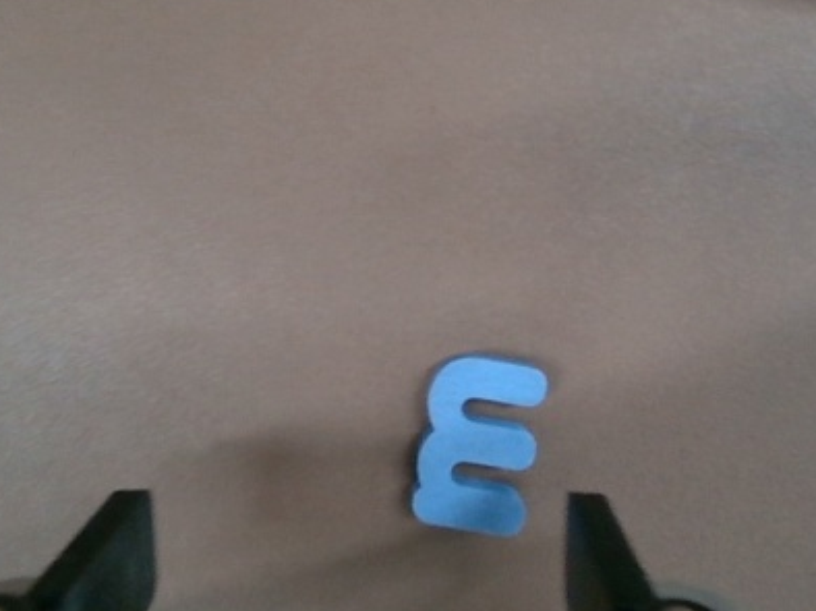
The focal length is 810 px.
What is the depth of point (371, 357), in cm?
17.9
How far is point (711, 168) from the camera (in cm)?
17.8
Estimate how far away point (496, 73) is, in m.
0.179
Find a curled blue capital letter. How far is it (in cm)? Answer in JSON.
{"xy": [458, 502], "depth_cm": 17.0}
